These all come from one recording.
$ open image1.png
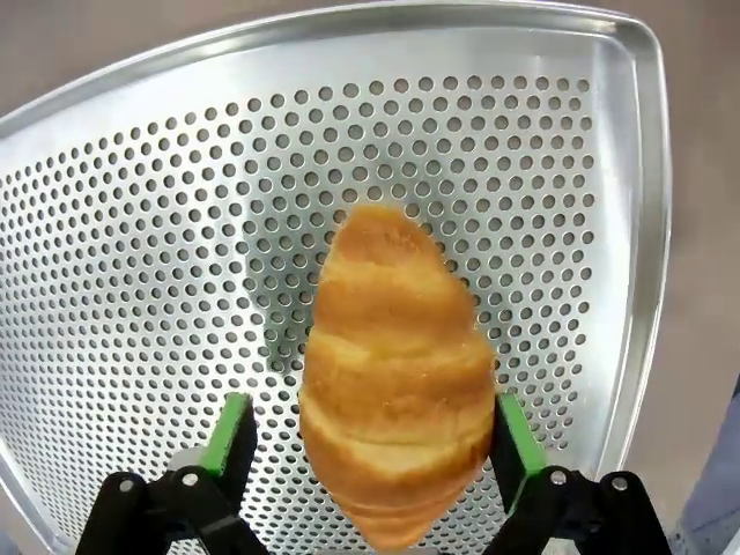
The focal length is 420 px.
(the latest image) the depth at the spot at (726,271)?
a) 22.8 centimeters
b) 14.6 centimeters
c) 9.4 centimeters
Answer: b)
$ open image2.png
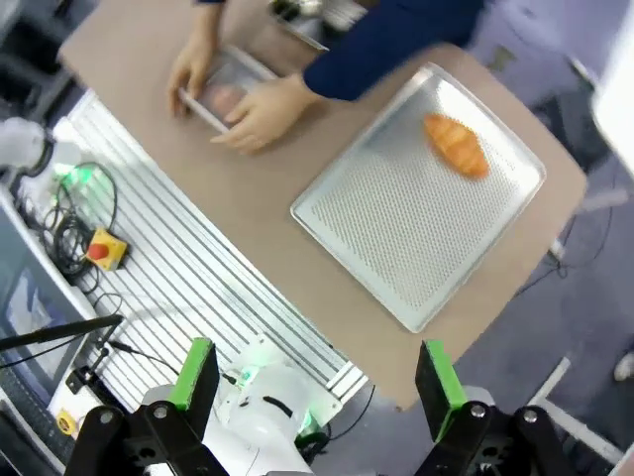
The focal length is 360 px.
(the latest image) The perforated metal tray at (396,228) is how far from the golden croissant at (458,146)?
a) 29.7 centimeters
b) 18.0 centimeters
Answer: b)
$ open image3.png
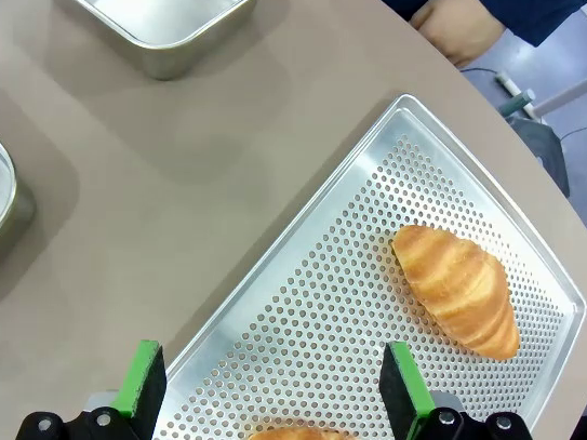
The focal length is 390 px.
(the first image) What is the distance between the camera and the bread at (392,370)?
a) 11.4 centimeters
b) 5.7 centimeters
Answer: a)
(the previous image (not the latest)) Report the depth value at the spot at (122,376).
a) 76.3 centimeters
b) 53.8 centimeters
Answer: a)
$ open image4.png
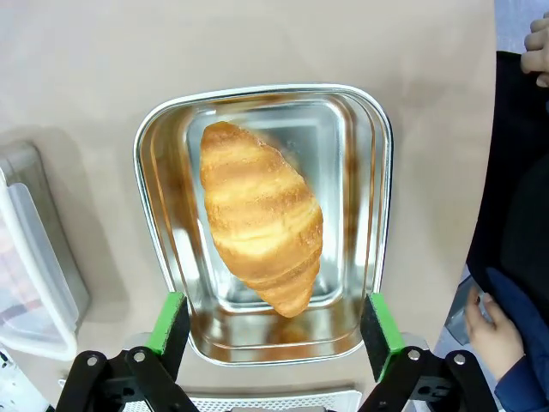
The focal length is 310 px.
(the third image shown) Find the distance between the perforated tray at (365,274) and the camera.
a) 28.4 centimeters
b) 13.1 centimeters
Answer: a)
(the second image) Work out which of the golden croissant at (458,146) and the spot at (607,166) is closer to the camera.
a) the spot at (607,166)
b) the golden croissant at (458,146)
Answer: b)
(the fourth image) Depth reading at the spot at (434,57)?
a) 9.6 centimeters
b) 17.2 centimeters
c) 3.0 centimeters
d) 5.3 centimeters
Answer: b)
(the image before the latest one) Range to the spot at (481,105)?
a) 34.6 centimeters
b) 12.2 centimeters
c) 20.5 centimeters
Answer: a)
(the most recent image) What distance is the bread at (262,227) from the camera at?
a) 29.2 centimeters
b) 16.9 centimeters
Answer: b)
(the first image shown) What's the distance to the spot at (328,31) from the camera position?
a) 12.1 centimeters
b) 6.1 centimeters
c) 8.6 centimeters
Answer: a)
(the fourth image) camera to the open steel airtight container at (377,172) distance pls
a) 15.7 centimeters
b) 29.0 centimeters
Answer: a)
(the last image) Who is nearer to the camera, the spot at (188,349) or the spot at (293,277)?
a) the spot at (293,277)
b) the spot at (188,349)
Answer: a)
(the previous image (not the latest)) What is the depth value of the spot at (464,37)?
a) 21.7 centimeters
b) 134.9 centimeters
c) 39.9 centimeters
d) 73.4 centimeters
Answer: c)
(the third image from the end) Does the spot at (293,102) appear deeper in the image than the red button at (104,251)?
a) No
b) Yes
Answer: a)
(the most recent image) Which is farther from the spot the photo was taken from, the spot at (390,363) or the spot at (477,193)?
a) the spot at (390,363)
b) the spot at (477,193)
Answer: b)
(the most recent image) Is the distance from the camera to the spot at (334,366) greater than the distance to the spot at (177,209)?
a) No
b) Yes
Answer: b)
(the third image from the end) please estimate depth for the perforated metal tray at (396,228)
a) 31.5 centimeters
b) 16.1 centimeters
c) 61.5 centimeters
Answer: c)
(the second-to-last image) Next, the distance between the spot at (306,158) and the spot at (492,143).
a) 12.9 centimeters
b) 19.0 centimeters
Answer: b)
